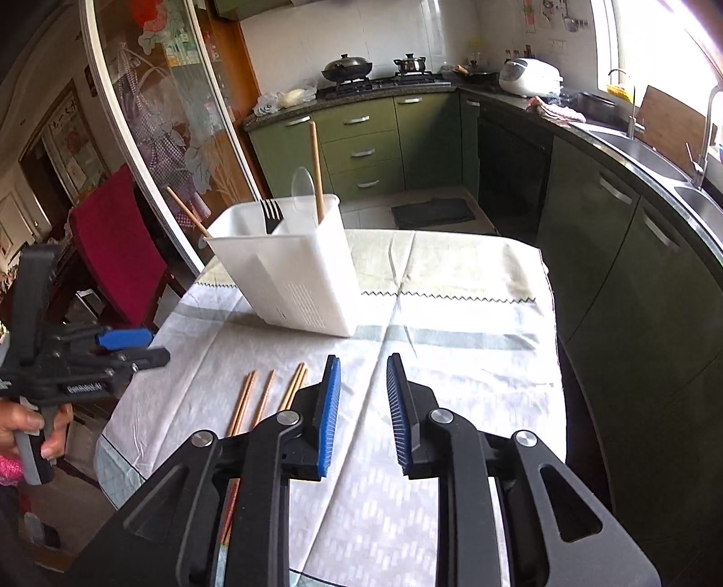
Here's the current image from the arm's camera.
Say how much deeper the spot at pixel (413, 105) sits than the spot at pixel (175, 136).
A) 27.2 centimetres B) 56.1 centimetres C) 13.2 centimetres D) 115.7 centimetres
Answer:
B) 56.1 centimetres
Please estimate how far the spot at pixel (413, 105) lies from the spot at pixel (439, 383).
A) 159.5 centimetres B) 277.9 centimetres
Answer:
A) 159.5 centimetres
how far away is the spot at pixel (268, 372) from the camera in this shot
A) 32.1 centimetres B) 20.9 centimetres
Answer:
A) 32.1 centimetres
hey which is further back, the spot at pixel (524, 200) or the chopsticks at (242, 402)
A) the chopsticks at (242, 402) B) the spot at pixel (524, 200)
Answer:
B) the spot at pixel (524, 200)
